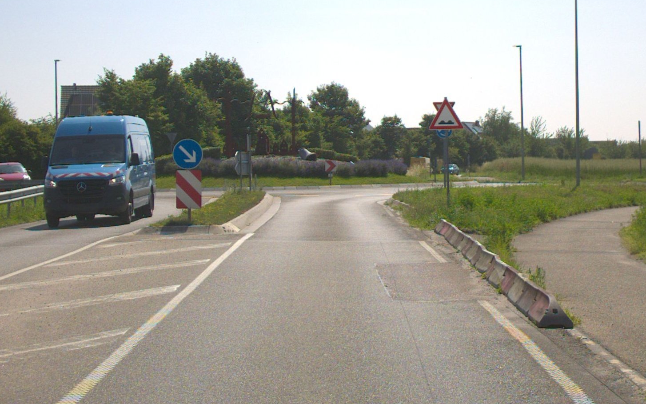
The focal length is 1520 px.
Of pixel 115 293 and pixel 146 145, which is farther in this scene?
pixel 146 145

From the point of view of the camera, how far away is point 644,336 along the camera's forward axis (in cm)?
1281

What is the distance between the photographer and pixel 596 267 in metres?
21.1

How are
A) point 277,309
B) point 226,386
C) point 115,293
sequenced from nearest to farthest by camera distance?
point 226,386 → point 277,309 → point 115,293

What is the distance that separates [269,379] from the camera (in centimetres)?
1046

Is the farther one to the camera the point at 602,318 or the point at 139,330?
the point at 602,318

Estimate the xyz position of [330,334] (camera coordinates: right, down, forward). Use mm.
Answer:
(64, 1109, 12908)

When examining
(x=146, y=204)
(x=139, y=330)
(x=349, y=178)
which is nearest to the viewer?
(x=139, y=330)

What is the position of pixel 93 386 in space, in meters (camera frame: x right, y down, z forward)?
(-1.51, 1.21, 10.06)

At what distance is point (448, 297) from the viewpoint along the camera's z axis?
1651 cm

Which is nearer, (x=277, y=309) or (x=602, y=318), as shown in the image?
(x=602, y=318)

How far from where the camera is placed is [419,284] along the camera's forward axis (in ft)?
59.0

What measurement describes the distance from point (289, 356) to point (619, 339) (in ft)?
9.54

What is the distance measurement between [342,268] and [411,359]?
859 centimetres

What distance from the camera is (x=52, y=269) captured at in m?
20.4

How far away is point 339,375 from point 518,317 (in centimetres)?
404

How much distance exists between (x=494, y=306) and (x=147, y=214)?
21.9 m

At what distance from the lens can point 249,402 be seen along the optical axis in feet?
31.0

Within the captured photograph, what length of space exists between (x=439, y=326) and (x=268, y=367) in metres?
2.93

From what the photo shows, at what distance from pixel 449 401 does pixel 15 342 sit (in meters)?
4.34

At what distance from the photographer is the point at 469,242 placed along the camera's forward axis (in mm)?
25050

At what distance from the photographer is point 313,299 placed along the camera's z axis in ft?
52.8

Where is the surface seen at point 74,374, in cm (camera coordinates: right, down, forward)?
(-171, 119, 1055)
